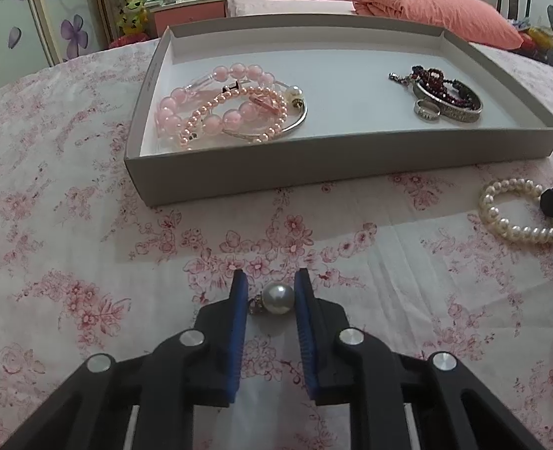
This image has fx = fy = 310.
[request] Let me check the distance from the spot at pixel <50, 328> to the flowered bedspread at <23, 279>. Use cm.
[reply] 3.9 cm
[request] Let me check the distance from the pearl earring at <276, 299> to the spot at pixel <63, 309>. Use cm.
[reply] 10.6 cm
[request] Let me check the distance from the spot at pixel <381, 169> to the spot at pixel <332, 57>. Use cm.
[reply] 16.5 cm
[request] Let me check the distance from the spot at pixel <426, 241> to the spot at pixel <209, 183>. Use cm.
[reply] 11.7 cm
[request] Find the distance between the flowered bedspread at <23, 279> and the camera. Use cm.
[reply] 12.7 cm
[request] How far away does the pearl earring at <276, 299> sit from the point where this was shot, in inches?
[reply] 4.7 in
